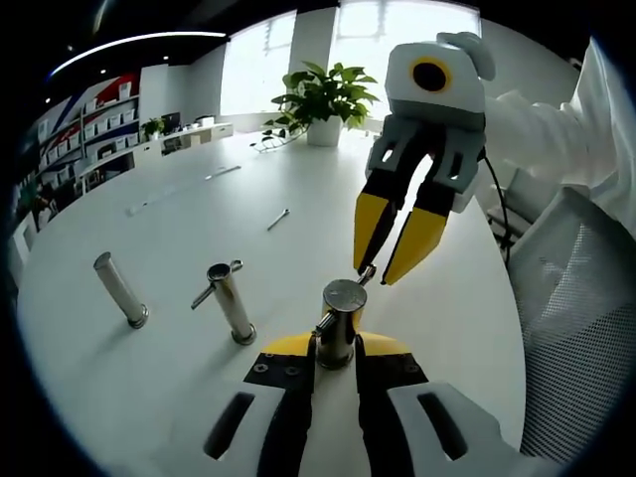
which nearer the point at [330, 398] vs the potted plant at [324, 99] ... the point at [330, 398]
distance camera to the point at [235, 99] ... 288.8 centimetres
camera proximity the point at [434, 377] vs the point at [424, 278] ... the point at [434, 377]
